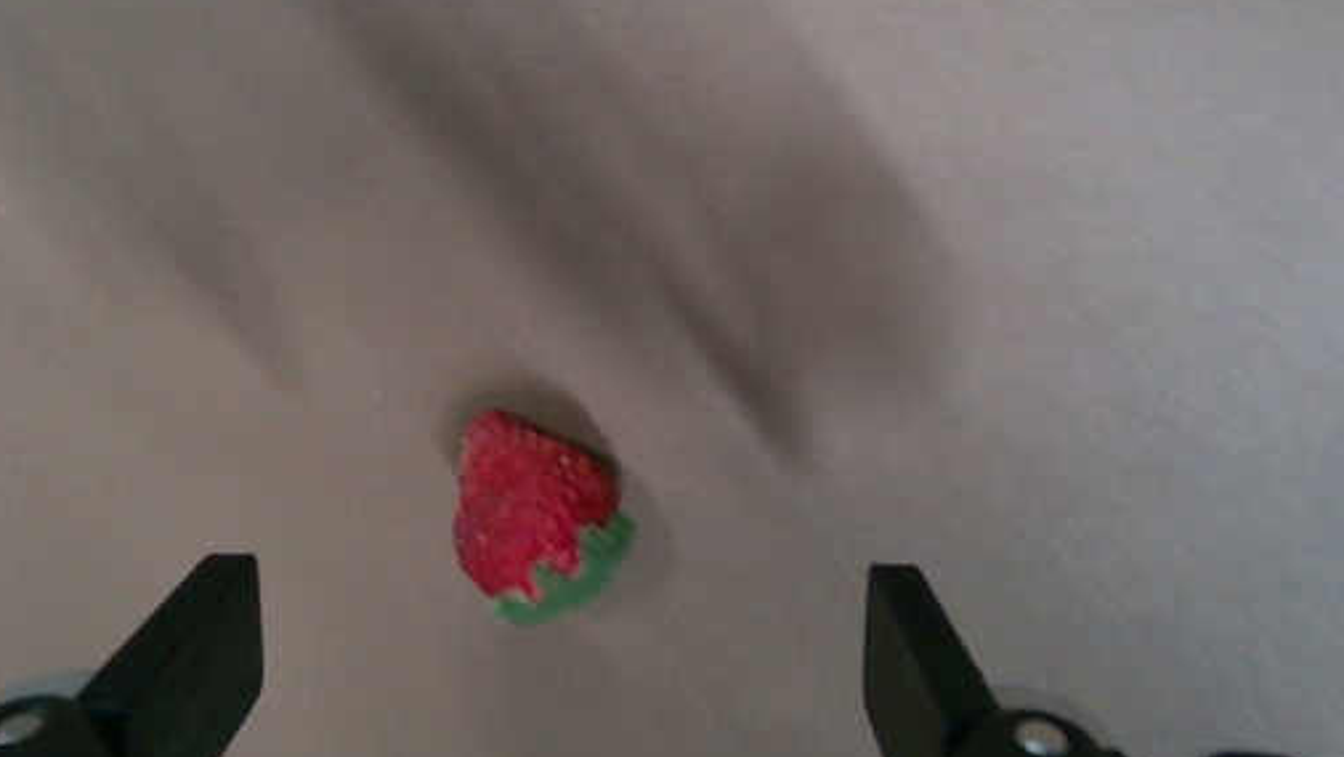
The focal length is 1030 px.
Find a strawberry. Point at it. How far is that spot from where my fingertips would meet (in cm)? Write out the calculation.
Where the fingertips would meet: at (565, 621), depth ≈ 16.4 cm
Strawberry: at (543, 532), depth ≈ 17.6 cm
Ahead = object depth − fingertip depth = 17.6 − 16.4 = 1.2 cm
Right of the fingertips ≈ -0.4 cm
Down from the fingertips ≈ -1.1 cm
Straight-line distance = √(ahead² + right² + down²) = √(1.2² + (-0.4)² + (-1.1)²) = 1.7 cm
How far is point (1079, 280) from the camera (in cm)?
16.3
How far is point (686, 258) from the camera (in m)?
0.175
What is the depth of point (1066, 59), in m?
0.154
